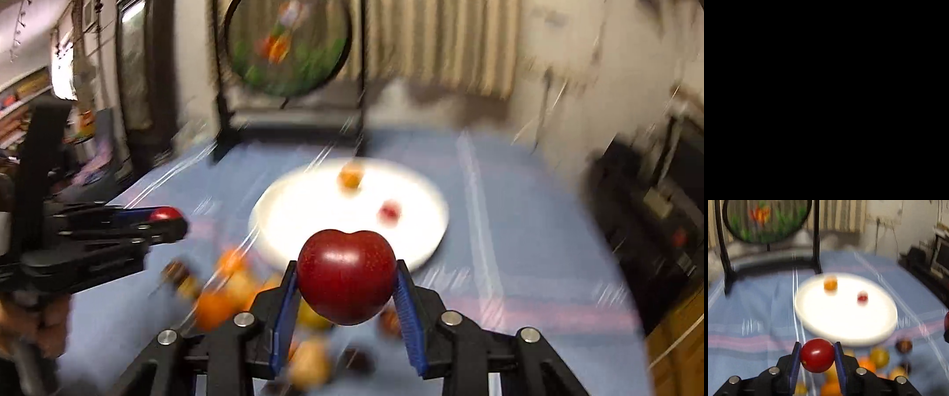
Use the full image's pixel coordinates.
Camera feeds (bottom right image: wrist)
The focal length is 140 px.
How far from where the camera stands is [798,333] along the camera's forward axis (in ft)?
0.869

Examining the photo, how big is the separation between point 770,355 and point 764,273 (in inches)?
14.42

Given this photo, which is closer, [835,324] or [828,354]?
[828,354]

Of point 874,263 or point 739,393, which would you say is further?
point 874,263

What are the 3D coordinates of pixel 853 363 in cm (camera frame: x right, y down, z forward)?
(1.8, 4.4, 8.2)

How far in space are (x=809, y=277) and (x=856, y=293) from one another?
0.177 m

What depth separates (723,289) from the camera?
37.9 cm

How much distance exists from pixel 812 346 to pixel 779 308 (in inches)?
9.63

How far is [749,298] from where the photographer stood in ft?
1.139

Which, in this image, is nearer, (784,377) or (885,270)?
(784,377)

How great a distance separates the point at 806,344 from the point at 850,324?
20.2 centimetres

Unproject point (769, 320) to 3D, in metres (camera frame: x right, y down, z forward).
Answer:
(-0.136, 0.050, 0.287)

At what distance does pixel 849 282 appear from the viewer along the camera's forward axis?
1.370ft

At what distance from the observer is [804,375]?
0.192m

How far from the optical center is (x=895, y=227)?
1.100 m

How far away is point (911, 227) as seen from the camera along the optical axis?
1.110 metres

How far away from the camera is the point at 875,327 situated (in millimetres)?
288

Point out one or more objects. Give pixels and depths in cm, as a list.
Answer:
- small red tomato [817, 355]: 9.5 cm
- white plate [846, 330]: 27.6 cm
- blue striped tablecloth [733, 325]: 25.8 cm
- orange-yellow fruit [831, 284]: 38.6 cm
- little red fruit [862, 297]: 35.0 cm
